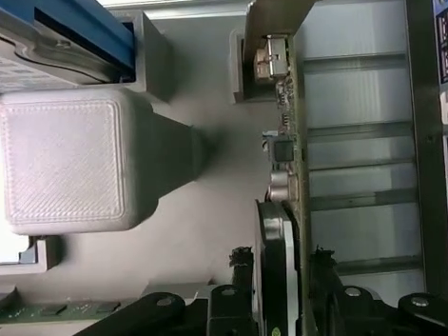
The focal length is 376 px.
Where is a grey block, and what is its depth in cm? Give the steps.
Pixel: (64, 157)
Edge pixels: (96, 88), (103, 231)
Apparent size = sqrt((103 - 96)^2 + (231 - 88)^2) = 143 px
True size ≈ 2.8 cm
Depth = focal length * true size / apparent size = 376 * 2.8 / 143 = 7.4 cm
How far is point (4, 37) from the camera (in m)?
0.100
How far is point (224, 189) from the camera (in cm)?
21.2
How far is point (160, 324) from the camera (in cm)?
9.0
